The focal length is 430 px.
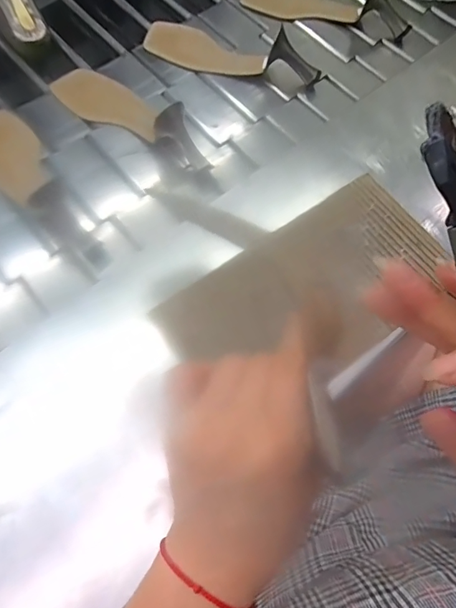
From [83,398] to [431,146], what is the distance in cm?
36.1

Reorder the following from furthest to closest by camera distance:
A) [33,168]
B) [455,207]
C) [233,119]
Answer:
[233,119] > [33,168] > [455,207]

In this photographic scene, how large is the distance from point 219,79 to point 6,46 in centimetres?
31.9

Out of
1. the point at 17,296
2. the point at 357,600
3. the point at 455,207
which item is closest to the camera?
the point at 455,207

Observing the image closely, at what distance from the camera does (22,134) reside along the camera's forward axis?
21.77 inches

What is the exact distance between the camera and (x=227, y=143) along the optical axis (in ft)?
1.902

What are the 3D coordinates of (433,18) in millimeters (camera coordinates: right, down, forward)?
(342, -475, 711)

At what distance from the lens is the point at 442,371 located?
16.8 cm

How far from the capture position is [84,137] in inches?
22.26

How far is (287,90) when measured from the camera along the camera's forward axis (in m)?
0.618

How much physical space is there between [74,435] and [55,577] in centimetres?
11.0

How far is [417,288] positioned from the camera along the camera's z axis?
0.177m

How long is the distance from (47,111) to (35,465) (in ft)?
1.494

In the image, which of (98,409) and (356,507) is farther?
(98,409)

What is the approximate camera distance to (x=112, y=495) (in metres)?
0.371

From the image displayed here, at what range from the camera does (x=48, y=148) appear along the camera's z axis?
551 millimetres

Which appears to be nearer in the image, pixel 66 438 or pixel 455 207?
pixel 455 207

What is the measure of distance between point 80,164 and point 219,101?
0.700ft

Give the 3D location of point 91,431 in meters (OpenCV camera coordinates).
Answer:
(-0.124, 0.117, 0.391)

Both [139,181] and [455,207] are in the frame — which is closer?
[455,207]

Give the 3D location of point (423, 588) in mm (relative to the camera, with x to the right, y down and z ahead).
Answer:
(94, 136, 205)

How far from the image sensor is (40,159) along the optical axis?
54.1 centimetres
